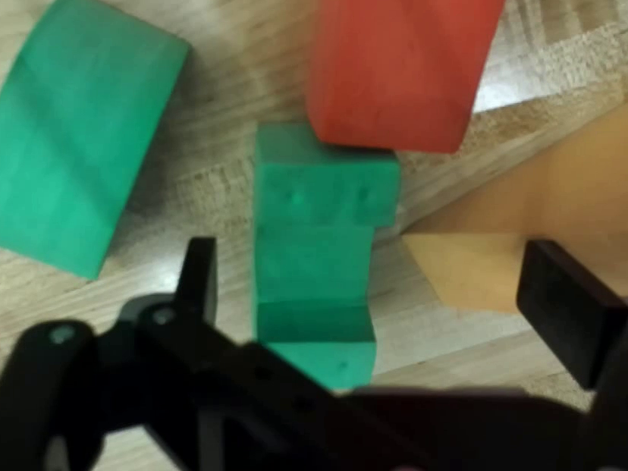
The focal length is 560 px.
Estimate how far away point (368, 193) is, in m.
0.15
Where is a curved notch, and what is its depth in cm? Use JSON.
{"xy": [313, 265], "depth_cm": 17.0}
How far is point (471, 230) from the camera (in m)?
0.17
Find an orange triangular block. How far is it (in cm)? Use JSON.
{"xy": [586, 182], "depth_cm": 15.9}
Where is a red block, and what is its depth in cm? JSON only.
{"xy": [404, 39], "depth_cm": 12.8}
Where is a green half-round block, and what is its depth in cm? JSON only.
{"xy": [78, 138], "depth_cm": 13.6}
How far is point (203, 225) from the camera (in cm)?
18.8
